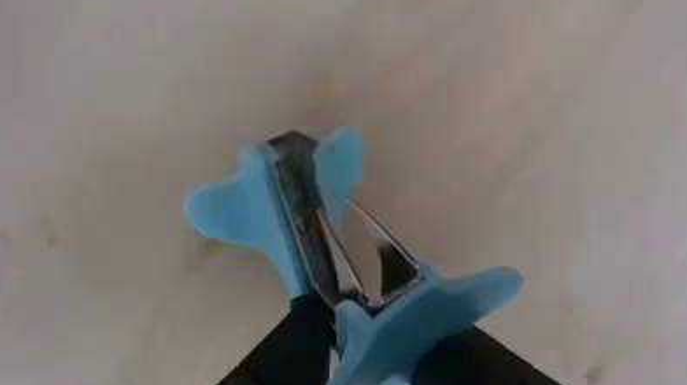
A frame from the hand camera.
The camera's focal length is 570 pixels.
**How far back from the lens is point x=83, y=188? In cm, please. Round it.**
11 cm

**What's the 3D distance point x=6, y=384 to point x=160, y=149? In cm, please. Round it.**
6 cm

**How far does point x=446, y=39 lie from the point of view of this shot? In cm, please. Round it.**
12 cm

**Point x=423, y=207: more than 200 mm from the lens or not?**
No

